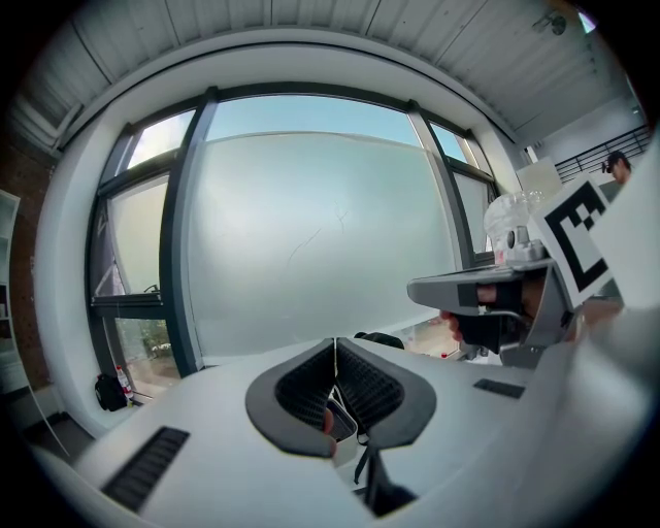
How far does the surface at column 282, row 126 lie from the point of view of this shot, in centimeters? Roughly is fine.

About 78 cm.

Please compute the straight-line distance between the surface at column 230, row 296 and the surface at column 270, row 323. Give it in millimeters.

About 231 mm.

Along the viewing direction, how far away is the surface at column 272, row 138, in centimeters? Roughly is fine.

About 76 cm.

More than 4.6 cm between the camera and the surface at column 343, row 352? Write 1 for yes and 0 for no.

1

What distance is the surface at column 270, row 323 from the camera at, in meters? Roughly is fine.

About 0.68 m.

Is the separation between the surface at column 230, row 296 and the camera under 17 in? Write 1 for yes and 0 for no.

0

